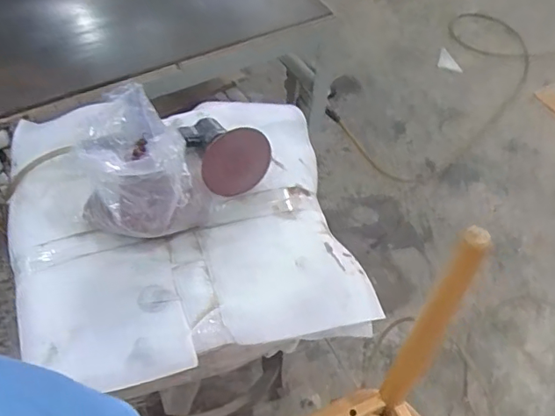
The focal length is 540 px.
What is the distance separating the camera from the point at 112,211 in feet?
2.414

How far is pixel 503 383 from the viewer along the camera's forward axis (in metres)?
1.494

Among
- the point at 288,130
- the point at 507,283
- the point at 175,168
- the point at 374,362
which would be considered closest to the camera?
the point at 175,168

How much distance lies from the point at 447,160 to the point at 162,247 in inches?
55.23

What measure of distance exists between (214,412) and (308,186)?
1.649 feet

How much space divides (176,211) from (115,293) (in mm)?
143

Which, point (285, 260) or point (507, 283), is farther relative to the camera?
point (507, 283)

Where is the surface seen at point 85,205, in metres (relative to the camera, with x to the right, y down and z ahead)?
(-0.283, -0.003, 0.796)

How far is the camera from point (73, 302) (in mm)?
752

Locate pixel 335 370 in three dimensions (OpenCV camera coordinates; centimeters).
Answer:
(15.7, 44.4, 147.0)

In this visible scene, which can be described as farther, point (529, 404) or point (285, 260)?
point (529, 404)

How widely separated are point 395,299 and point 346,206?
1.147 ft

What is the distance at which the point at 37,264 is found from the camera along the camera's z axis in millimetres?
793

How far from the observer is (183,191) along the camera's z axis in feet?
2.480

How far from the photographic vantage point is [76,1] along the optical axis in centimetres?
107.4

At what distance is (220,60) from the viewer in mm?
1114

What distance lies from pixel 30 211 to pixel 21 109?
19.3 centimetres

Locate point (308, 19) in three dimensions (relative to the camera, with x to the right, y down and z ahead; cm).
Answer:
(6.8, -41.1, 117.5)

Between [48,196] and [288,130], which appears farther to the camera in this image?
[288,130]

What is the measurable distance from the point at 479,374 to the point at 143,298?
44.25 inches

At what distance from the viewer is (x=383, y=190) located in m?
1.819

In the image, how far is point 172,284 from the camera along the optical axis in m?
0.769

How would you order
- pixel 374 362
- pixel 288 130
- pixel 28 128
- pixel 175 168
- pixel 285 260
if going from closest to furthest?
pixel 175 168 < pixel 285 260 < pixel 28 128 < pixel 288 130 < pixel 374 362
